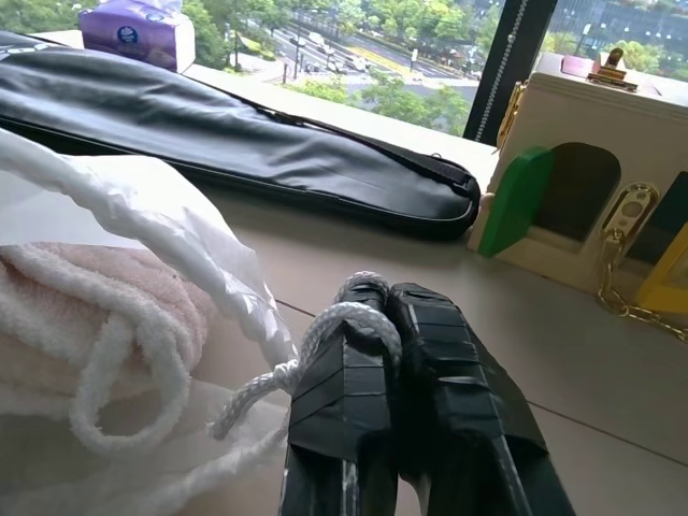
The camera is separated from the off-white ribbed towel located at <66, 307> by 13 centimetres.
For the spot at pixel <58, 166> versus the spot at pixel <485, 261>, closer to the camera is the spot at pixel <58, 166>.
The camera sees the spot at pixel <335, 344> at a depth of 7 centimetres.
From the camera's viewpoint, the farther of the spot at pixel <454, 343> and the spot at pixel <402, 258> is the spot at pixel <402, 258>.
Between the spot at pixel <96, 201> and the spot at pixel <632, 227>, the nearer to the camera turns out to be the spot at pixel <96, 201>.
Measured point to point, the spot at pixel <632, 227> and the off-white ribbed towel located at <66, 307> are 29 centimetres apart.
